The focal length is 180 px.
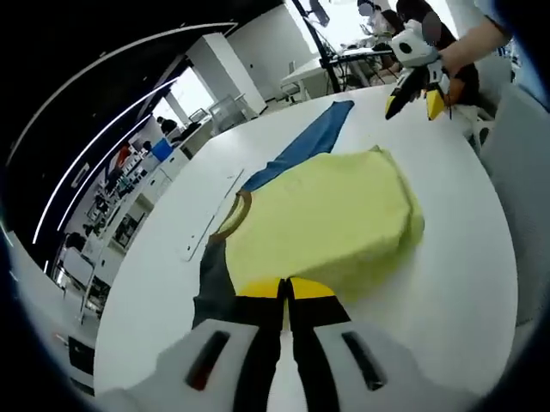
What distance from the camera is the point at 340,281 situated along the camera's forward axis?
183mm

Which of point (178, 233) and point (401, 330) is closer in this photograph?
point (401, 330)

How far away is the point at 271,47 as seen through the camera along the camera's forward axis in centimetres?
343.9

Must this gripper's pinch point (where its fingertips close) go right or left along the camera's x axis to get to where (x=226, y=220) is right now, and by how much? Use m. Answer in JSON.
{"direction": "left", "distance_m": 0.118}

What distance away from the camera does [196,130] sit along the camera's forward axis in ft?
7.637

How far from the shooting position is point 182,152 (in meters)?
2.292

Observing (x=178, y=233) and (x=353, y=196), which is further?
(x=178, y=233)

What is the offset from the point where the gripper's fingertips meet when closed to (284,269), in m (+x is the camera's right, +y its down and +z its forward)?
(0.003, 0.035, 0.097)

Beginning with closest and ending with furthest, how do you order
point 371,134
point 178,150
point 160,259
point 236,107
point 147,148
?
point 371,134 → point 160,259 → point 178,150 → point 236,107 → point 147,148

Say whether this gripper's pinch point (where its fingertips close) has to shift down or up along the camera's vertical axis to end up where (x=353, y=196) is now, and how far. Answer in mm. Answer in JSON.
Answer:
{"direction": "up", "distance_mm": 59}

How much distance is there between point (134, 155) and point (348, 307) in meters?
6.196

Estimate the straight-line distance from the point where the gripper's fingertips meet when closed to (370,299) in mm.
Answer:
115

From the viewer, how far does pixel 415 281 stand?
0.470 feet

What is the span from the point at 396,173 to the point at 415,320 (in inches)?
7.16

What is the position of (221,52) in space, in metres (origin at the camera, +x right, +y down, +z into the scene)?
(-1.471, -3.513, 2.989)

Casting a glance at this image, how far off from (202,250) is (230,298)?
0.151m

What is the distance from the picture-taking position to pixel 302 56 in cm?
348.6

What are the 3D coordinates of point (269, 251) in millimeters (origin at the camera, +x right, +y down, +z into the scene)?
(-21, 72, 258)

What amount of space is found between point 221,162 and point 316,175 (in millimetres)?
436

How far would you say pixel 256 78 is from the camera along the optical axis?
4178mm

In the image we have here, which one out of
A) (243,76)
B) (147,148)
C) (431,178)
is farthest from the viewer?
(243,76)

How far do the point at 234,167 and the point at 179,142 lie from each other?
225.1 centimetres

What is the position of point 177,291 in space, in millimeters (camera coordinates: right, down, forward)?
(-218, 184, 292)

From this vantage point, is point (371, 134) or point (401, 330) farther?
point (371, 134)

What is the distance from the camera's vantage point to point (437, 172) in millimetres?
207

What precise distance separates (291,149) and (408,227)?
338mm

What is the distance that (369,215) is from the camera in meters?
0.209
